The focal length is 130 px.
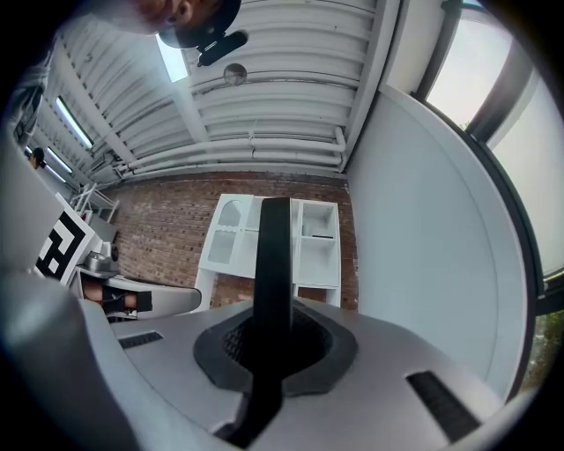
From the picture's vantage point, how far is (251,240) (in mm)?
1115

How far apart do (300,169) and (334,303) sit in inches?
59.11

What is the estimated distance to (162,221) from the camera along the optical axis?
4.572 feet

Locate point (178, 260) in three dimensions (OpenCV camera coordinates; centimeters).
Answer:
(-111.4, 35.4, 119.0)

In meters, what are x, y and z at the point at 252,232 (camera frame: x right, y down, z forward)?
(-0.222, 0.036, 0.964)

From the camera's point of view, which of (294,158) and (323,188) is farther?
(323,188)

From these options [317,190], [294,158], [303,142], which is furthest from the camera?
[317,190]

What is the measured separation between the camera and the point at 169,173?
1.751m

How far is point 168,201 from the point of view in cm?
152.7

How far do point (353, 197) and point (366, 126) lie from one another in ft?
2.572

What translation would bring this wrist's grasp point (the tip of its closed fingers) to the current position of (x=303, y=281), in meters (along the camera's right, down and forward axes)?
(0.141, 0.296, 0.709)

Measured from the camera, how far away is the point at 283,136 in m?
1.484

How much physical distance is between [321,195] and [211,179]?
1464 millimetres

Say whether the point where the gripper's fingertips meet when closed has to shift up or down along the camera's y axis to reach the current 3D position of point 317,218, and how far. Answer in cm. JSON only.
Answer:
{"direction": "up", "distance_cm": 14.1}

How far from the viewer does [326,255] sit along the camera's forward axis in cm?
110.5

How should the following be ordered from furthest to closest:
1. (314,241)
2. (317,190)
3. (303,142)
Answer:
(317,190) → (303,142) → (314,241)

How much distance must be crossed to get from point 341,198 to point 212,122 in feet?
6.180

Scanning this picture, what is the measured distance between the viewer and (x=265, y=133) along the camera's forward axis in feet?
4.816

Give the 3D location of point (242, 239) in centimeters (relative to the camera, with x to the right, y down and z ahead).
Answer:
(-28.6, 8.6, 92.8)

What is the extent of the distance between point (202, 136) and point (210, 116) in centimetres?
27.3

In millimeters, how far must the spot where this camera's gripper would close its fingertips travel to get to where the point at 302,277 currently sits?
1018

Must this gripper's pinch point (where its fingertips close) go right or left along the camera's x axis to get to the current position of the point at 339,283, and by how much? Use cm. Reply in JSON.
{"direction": "right", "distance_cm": 37.9}

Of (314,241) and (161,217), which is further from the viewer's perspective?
(161,217)

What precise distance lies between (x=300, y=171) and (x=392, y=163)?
3.564ft

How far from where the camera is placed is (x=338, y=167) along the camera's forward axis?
1.410 metres

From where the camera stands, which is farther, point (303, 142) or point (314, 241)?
point (303, 142)

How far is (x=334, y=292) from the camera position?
81.2cm
